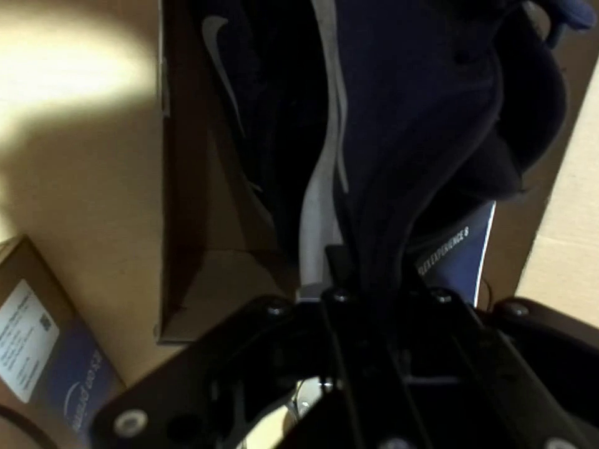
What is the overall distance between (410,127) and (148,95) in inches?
10.32

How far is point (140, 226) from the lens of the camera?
370 mm

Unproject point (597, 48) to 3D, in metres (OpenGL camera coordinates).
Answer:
(0.226, 0.134, -0.359)

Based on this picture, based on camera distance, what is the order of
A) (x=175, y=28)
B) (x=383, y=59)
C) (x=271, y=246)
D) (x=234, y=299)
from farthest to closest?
1. (x=271, y=246)
2. (x=234, y=299)
3. (x=175, y=28)
4. (x=383, y=59)

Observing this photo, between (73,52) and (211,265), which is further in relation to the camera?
(211,265)

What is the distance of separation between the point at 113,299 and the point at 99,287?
16mm

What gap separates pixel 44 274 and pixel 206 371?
32.0cm

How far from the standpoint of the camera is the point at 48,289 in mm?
356

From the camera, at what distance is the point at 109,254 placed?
374mm

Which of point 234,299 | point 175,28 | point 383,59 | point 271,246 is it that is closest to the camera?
point 383,59

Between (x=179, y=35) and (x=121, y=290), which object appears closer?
(x=179, y=35)

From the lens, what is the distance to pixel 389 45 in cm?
12.2

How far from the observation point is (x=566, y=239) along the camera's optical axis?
42.7 centimetres

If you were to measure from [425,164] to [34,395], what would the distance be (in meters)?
0.30

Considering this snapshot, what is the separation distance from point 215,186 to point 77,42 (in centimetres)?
13.7

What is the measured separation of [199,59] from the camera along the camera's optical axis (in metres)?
0.31

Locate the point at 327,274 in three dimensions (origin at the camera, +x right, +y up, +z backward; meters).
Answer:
(0.009, -0.017, -0.159)

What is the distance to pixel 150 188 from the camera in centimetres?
35.9

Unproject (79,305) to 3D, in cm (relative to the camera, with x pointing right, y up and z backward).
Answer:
(-19.0, -7.0, -38.7)

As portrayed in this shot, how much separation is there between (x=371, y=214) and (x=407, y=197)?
0.037ft

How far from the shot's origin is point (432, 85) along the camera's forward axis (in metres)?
0.12

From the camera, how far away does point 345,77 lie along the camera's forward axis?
131 mm

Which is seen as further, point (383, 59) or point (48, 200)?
point (48, 200)
